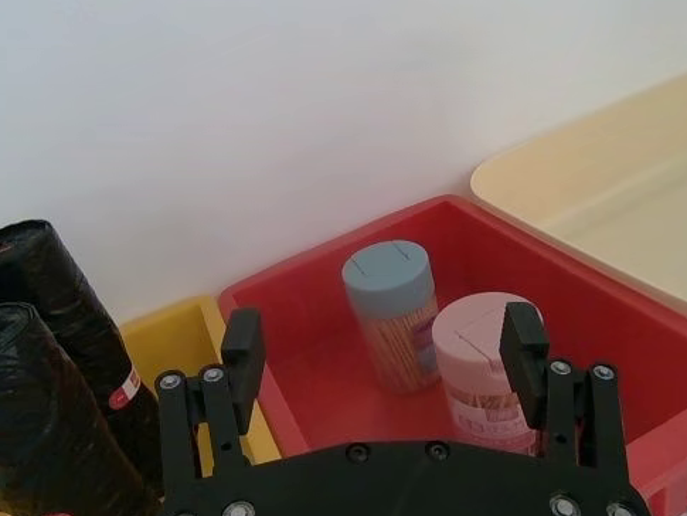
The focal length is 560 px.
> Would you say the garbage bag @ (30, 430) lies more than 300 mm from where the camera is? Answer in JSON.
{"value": false}
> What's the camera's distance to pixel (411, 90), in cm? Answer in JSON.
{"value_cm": 38.9}
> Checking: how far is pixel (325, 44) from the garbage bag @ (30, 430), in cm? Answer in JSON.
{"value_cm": 27.4}
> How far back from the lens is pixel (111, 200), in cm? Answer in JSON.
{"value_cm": 34.7}
